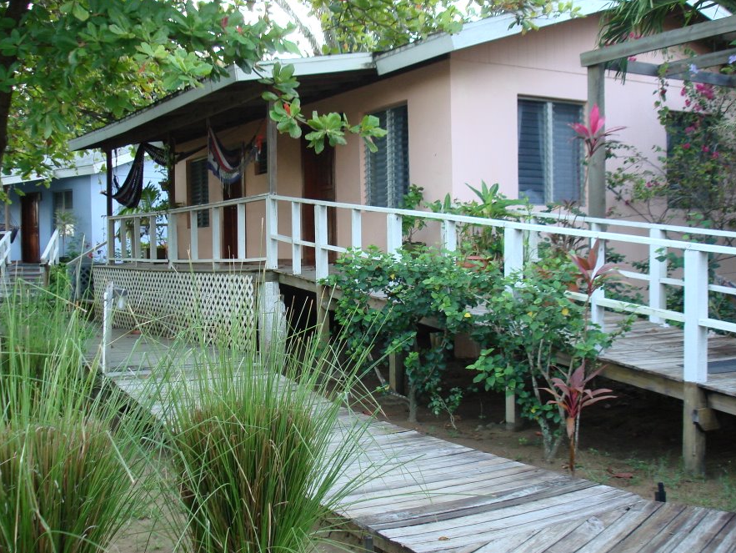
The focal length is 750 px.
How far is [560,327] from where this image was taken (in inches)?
215

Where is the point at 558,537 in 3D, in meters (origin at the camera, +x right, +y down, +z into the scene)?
(0.98, 1.34, 3.89)

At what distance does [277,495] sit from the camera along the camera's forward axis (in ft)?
9.82

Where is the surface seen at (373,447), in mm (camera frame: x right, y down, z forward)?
(34, 1197, 5265)

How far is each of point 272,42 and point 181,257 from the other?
7.91 m

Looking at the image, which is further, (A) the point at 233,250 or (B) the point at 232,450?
(A) the point at 233,250

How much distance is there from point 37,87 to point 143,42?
2.89 meters

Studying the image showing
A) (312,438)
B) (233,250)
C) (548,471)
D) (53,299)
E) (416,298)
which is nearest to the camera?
(312,438)

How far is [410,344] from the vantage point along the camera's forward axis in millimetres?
6792

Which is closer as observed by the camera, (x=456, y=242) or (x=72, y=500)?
(x=72, y=500)

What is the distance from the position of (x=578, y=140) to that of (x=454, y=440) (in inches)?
205

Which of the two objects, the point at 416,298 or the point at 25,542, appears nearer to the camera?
the point at 25,542

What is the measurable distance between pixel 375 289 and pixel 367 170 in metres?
4.02

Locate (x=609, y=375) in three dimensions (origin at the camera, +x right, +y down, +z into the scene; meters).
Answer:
(1.82, 0.75, 5.72)

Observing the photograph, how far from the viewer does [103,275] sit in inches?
548

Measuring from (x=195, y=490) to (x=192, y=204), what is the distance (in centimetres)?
1275

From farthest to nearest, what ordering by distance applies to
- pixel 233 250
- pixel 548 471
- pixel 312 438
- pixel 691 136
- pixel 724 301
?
pixel 233 250, pixel 691 136, pixel 724 301, pixel 548 471, pixel 312 438

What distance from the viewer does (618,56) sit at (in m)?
7.94

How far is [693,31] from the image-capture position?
24.1 feet

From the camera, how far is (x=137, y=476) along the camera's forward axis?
9.36 ft

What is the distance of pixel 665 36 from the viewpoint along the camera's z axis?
25.2ft

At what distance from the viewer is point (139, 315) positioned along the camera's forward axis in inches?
128

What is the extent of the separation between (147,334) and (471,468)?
2816 mm
